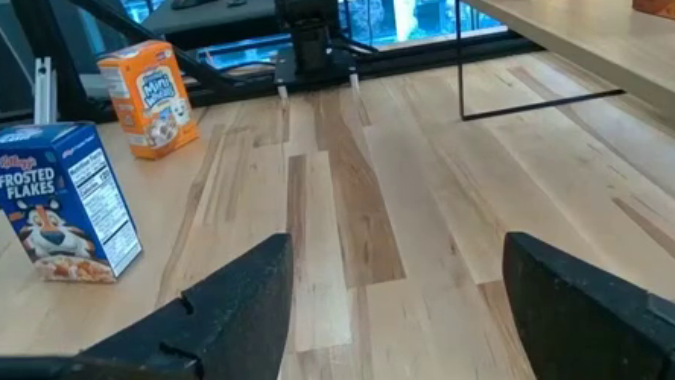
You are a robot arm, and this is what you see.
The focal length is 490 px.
**Question:** does the spot at <561, 326> exceed 7 inches in distance from the camera
Return JSON.
**Answer:** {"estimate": false}

**Question:** does the spot at <295, 373> exceed 30 inches in distance from the camera
Return JSON.
**Answer:** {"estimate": false}

**Question:** does the spot at <230, 318> exceed 4 inches in distance from the camera
Return JSON.
**Answer:** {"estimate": false}

**Question:** does the spot at <184, 19> exceed 30 inches in distance from the camera
Return JSON.
**Answer:** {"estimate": true}

**Question:** does the spot at <289, 102> exceed 20 inches in distance from the camera
Return JSON.
**Answer:** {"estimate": true}

**Question:** does the spot at <210, 88> exceed 20 inches in distance from the camera
Return JSON.
**Answer:** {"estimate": true}

**Question:** In this picture, how far from the camera is the spot at <93, 269>, in inches? No need to be exact. Return JSON.
**Answer:** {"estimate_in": 16}

